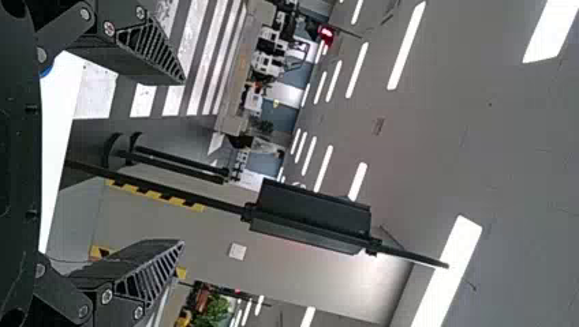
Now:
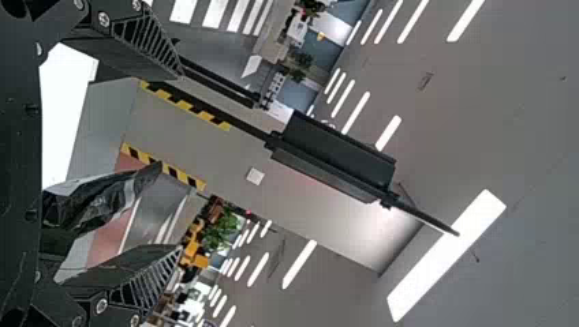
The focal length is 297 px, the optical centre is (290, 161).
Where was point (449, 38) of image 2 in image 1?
[389, 87]
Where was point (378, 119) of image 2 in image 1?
[346, 169]
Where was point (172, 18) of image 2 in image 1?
[132, 114]
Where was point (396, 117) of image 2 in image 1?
[362, 164]
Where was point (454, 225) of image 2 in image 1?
[441, 258]
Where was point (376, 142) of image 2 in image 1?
[348, 193]
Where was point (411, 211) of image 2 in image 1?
[398, 253]
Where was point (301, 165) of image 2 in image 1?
[280, 231]
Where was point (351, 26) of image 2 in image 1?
[302, 90]
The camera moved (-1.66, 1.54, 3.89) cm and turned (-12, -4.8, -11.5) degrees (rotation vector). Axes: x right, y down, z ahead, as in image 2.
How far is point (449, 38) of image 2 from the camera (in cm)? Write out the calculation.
In image 1: (389, 87)
Lens distortion: small
Corrected for the turn = (389, 87) rotated by (12, 4.8, 11.5) degrees = (447, 40)
Parallax in x = 447 - 449 = -2 px, too small to triangulate
Depth by eye: about 382.2 cm
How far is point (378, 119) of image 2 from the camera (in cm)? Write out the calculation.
In image 1: (346, 169)
Lens distortion: small
Corrected for the turn = (346, 169) rotated by (12, 4.8, 11.5) degrees = (377, 120)
Parallax in x = 377 - 378 = -1 px, too small to triangulate
Depth by eye: about 495.2 cm
